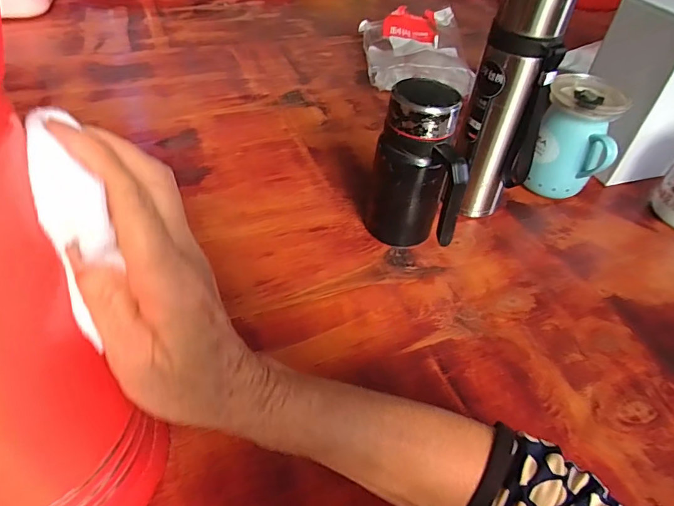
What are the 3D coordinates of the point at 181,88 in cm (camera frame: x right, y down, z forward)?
(-22.8, -24.1, 68.3)

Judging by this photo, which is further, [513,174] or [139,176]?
[513,174]

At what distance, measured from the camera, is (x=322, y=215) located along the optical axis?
0.517 metres

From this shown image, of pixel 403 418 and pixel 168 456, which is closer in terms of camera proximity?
pixel 403 418

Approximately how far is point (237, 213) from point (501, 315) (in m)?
0.289

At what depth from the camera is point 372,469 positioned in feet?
0.803

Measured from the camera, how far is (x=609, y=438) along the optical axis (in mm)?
360

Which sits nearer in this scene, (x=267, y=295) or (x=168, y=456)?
(x=168, y=456)

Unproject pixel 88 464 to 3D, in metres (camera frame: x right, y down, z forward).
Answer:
(-0.130, 0.111, 0.244)

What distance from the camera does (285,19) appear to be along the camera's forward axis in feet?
3.170

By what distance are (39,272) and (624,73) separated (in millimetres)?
609

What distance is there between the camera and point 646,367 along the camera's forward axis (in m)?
0.408

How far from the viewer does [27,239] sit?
0.179 m

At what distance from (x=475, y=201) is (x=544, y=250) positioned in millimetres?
91

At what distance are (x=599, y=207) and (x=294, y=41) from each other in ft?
1.941

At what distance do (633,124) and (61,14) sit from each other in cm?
100.9

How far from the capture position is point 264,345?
38.6 centimetres

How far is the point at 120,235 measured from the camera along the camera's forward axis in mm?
181

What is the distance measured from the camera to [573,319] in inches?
17.32

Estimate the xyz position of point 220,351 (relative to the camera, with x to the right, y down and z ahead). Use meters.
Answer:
(-0.051, 0.043, 0.204)

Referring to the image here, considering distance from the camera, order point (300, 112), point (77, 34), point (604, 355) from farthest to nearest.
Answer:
point (77, 34) > point (300, 112) > point (604, 355)

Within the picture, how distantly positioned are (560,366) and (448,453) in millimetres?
205

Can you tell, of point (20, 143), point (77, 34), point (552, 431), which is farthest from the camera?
point (77, 34)
